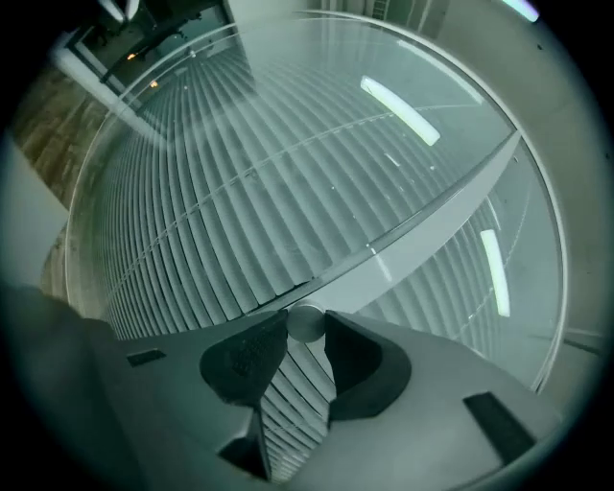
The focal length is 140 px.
How far do you reckon the spot at pixel [246, 343] is from the spot at pixel [363, 337], in inches? Roughly is fine. About 2 in
Which one's further back, the spot at pixel [251, 358] or the knob at pixel [305, 321]? The knob at pixel [305, 321]
Does the spot at pixel [246, 343] appear deeper in the image than the spot at pixel [309, 324]? True or false? False
Tell me the distance from the viewpoint to the spot at pixel [227, 335]. [inches] Roughly is fine. About 2 in
Roughly how far is the spot at pixel [227, 335] from the knob at pixel [305, 321] in the actual scene, in inches? Roughly is fine. About 2 in
Judging from the image, how far is the spot at pixel [309, 324] from the spot at pixel [242, 345], in inches? Roughly is fine. About 2 in
Give the depth of the spot at pixel [295, 324] relative to the camera. [inches] Roughly is fine. About 4 in
